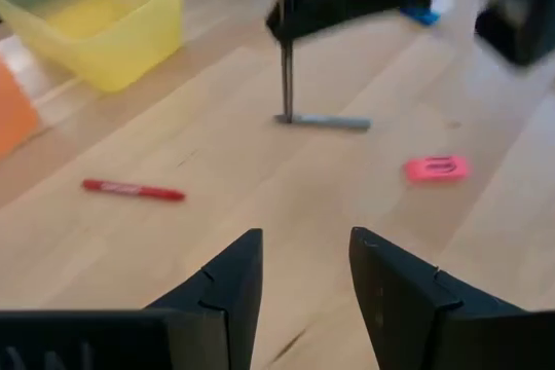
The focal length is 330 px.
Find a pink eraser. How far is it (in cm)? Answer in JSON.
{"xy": [435, 168], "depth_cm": 28.8}
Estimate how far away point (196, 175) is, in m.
0.287
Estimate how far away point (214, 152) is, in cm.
29.9
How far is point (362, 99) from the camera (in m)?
0.334
